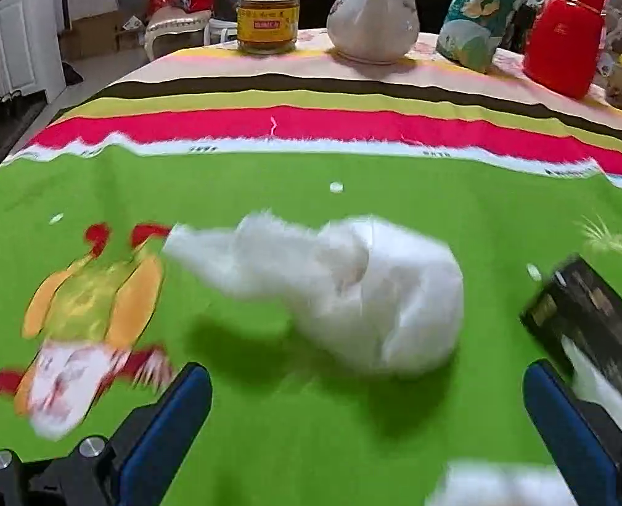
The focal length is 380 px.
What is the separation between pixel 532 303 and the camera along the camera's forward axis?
182mm

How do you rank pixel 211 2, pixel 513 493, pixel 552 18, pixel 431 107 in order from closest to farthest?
pixel 513 493 < pixel 431 107 < pixel 552 18 < pixel 211 2

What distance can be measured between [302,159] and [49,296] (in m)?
0.211

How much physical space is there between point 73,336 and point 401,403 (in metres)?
0.176

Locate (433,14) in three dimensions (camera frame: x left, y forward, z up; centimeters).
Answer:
(-63.5, 176.2, 135.7)

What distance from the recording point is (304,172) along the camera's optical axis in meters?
0.282

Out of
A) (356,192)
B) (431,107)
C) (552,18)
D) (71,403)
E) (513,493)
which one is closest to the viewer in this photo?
(513,493)

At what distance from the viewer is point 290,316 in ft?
0.638

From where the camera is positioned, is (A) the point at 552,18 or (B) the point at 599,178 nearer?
(B) the point at 599,178

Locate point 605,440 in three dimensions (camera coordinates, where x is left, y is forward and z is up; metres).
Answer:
(-0.065, 0.059, -0.043)

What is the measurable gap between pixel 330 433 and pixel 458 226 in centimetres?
16.6

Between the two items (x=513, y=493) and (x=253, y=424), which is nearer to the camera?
(x=513, y=493)

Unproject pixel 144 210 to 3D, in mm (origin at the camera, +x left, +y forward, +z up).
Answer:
(116, 245, 29)

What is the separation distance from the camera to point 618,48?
216.0 cm

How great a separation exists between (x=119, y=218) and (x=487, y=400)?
25.0 cm

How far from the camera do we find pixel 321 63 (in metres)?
0.456

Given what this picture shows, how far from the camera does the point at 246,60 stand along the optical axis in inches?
18.04

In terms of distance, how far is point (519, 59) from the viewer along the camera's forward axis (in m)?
0.615

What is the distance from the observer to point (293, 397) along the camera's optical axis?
16.4cm

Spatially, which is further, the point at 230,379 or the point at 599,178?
the point at 599,178

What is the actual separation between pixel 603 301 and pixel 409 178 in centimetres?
17.1

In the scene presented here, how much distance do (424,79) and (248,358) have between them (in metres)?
0.427

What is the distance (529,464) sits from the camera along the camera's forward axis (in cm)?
13.6
